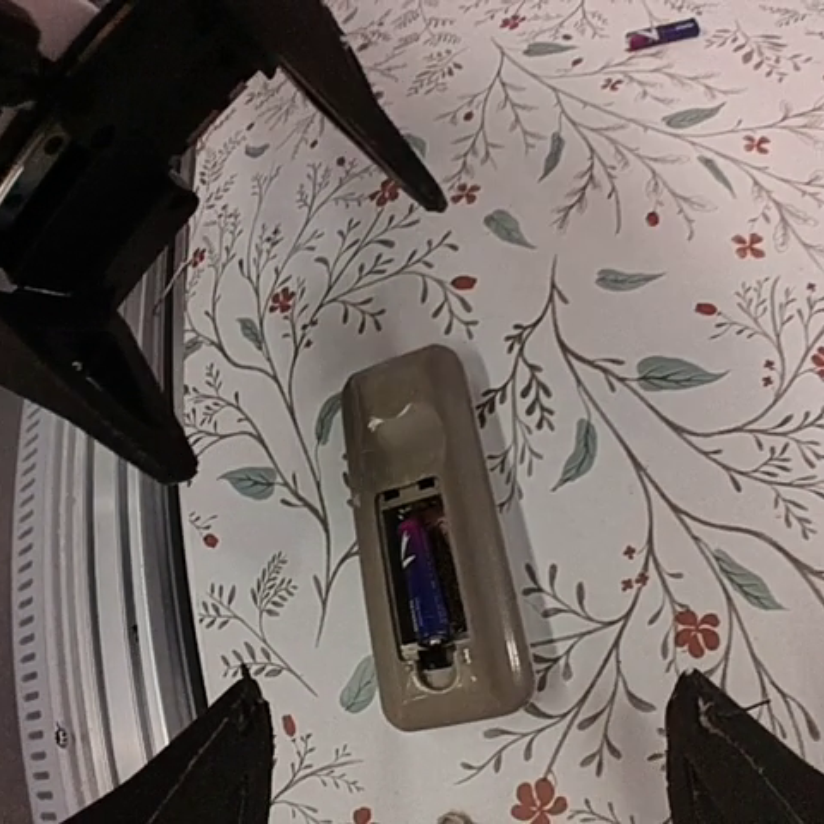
[request] how far from the slim purple cylindrical battery near (684, 30) are the gripper tips right now
Give it in m. Answer in a sentence.
[reply] From the end effector fingertips to the slim purple cylindrical battery near (684, 30) it is 0.338 m.
[request] Am I, at my fingertips, closer than 0.065 m to the dark blue battery near (416, 553)?
[reply] no
[request] Report the horizontal and vertical correction that brings the gripper in line with the floral cloth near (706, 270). Give it in m. Answer in a sentence.
[reply] In the wrist camera view, aligning the jaws with the floral cloth takes a move of 0.095 m right and 0.046 m up.
